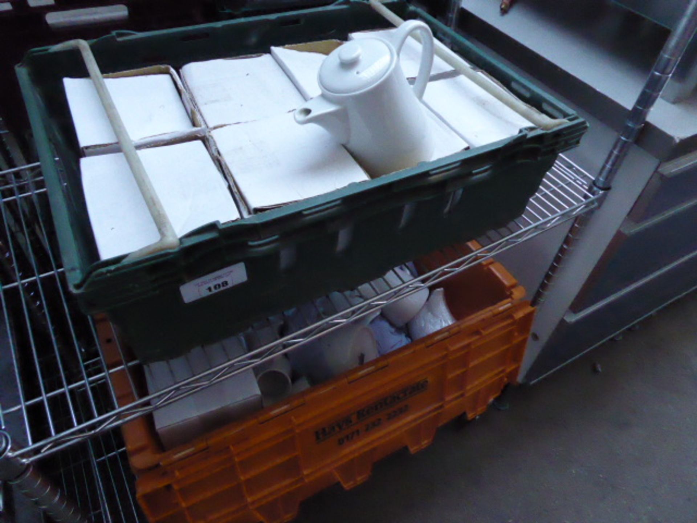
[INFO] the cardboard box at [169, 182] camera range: 0.630 m
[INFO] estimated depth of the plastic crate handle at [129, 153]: 0.626 m
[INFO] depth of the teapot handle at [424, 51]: 0.658 m
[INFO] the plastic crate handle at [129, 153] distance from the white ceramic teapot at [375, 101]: 0.239 m
